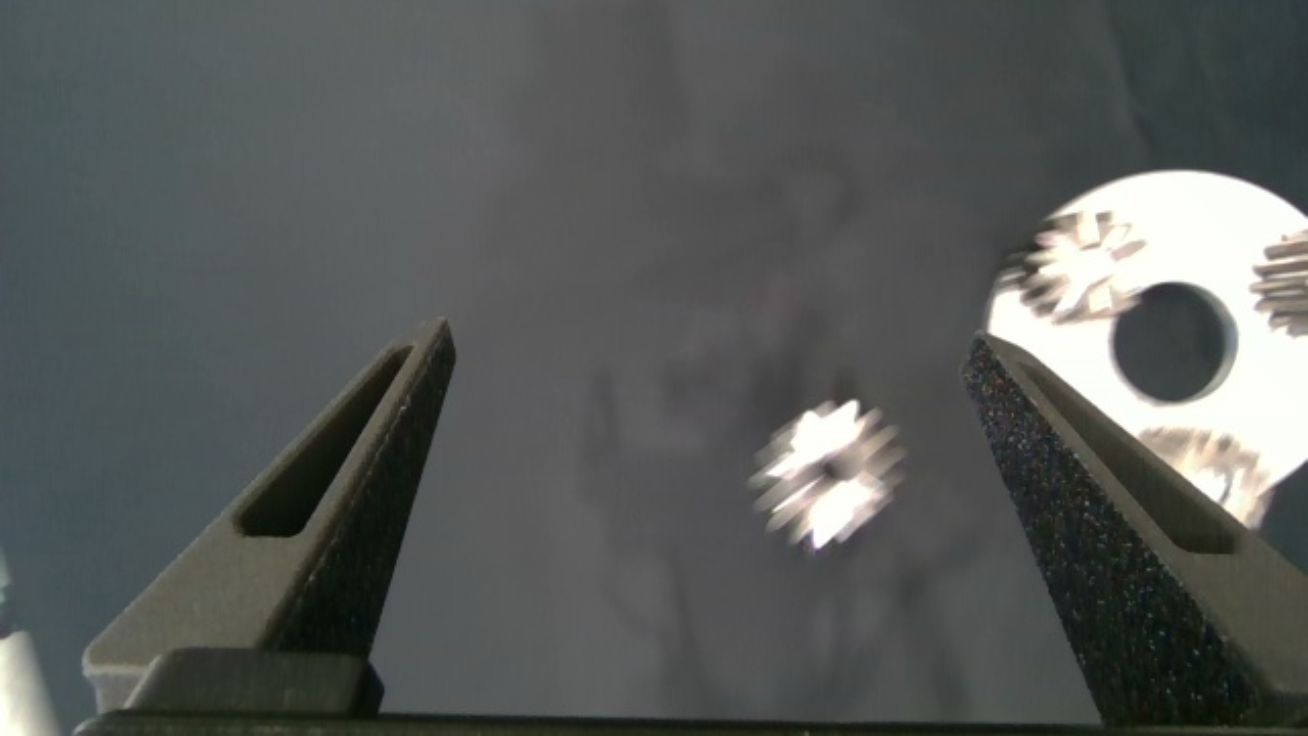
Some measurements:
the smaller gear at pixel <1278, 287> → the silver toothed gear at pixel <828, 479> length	0.196m.
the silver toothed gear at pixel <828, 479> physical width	0.071m.
